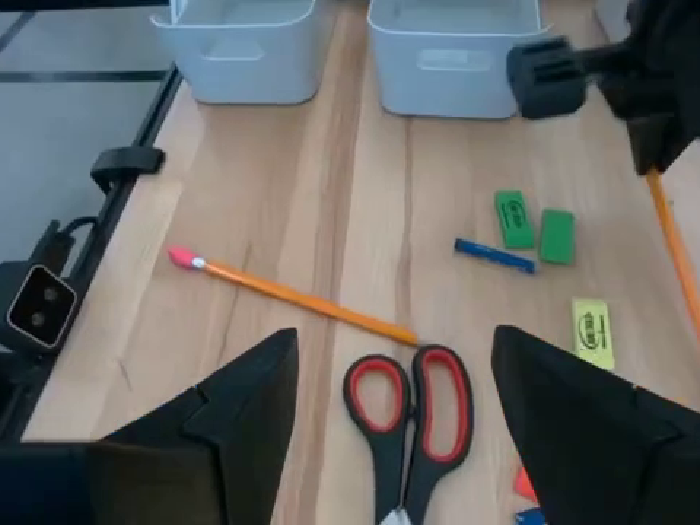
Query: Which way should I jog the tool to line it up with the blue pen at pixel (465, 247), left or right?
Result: Right.
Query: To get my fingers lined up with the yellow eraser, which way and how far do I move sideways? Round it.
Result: 14 cm to the right.
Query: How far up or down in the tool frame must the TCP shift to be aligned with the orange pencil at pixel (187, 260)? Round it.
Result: 6 cm down.
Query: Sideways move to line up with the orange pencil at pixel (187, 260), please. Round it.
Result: 13 cm to the left.
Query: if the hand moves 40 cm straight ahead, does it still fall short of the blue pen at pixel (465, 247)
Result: No.
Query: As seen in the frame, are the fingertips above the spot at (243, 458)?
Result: Yes.
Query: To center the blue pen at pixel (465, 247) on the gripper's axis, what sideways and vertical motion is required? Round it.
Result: 7 cm to the right and 5 cm down.
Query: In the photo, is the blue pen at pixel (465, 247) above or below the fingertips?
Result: Above.
